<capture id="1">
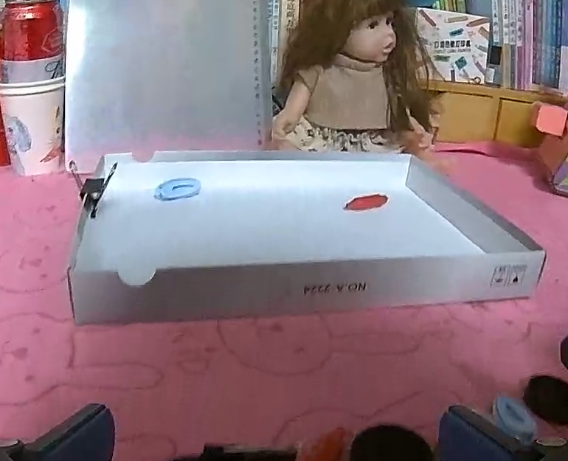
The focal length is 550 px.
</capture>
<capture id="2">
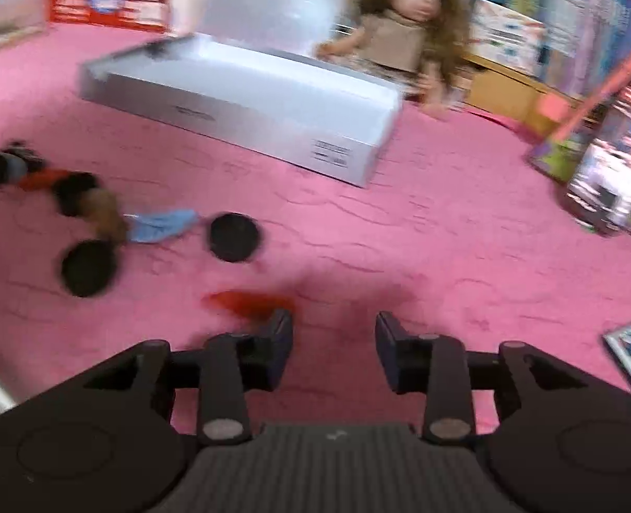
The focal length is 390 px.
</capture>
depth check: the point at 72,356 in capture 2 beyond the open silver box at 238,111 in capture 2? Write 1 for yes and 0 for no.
0
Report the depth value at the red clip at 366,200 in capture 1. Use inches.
18.7 inches or so.
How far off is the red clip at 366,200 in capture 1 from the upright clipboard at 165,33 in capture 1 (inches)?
11.2 inches
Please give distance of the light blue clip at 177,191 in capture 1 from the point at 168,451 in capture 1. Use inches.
roughly 11.2 inches
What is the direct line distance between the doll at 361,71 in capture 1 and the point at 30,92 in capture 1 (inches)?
It comes to 13.6 inches.
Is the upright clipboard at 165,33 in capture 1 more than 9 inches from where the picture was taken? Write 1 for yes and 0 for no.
1
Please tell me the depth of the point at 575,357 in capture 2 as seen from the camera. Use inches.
Somewhere near 7.7 inches.
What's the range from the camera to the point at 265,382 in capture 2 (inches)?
Looks like 3.7 inches.
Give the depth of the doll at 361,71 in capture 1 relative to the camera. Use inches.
It's roughly 23.0 inches from the lens.
